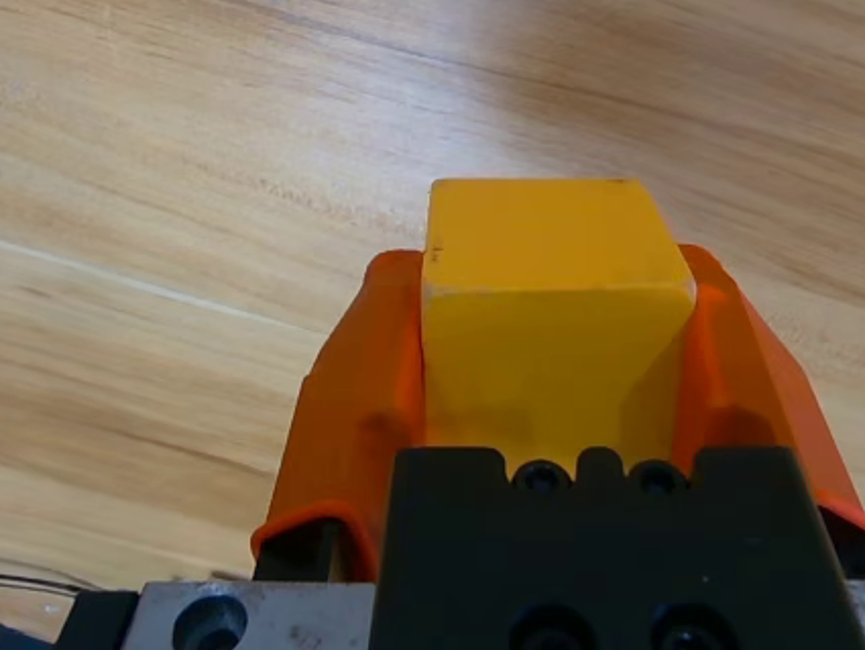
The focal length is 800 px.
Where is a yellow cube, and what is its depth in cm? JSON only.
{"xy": [556, 282], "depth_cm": 11.8}
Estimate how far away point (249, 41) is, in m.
0.224
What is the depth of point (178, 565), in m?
0.301
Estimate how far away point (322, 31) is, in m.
0.222
